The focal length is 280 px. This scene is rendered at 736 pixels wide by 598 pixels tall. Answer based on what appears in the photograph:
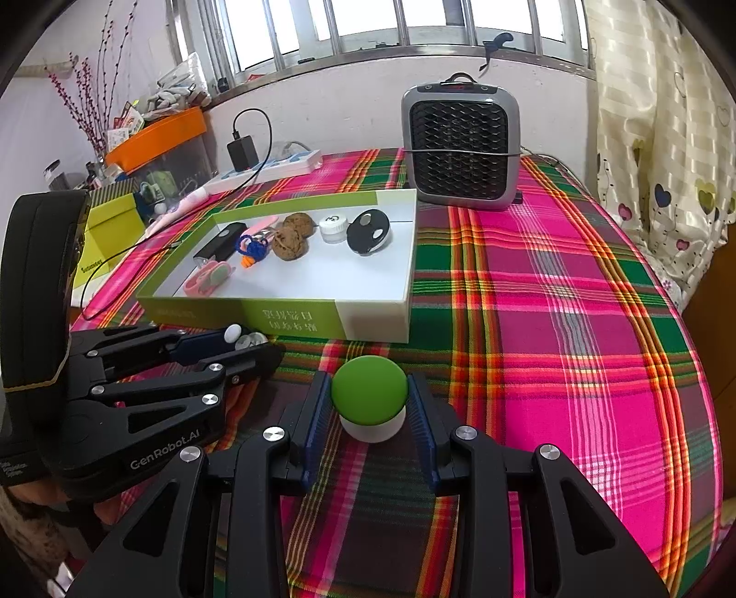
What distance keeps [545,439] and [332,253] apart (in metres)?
0.210

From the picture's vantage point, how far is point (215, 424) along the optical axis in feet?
0.309

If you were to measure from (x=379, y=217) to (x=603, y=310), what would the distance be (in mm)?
192

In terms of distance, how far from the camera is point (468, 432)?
7.6 cm

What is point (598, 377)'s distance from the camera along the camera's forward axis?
0.121 m

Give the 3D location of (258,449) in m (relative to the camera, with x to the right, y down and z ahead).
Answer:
(-0.031, 0.040, 0.069)

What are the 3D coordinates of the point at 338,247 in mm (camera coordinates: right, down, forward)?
(-25, -54, 247)

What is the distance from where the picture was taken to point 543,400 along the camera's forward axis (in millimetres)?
123

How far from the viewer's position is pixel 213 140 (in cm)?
56.8

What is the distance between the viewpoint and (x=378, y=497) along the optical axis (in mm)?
107

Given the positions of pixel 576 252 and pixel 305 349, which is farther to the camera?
pixel 576 252

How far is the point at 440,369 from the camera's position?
5.84 inches

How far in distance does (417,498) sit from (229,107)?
2.562 ft

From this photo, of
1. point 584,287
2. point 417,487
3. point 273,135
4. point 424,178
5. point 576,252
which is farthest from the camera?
point 273,135

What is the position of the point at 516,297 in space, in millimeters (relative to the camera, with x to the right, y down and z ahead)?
(103, -8, 175)

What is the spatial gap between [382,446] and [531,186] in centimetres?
36.1

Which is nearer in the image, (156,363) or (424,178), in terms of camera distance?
(156,363)

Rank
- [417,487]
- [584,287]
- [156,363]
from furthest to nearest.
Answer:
[584,287] > [156,363] > [417,487]

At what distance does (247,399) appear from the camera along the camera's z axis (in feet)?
0.500

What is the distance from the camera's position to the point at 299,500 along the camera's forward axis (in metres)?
0.109

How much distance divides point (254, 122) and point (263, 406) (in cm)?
66.0

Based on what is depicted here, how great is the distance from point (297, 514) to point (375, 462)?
0.151 feet

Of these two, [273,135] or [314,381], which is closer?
[314,381]
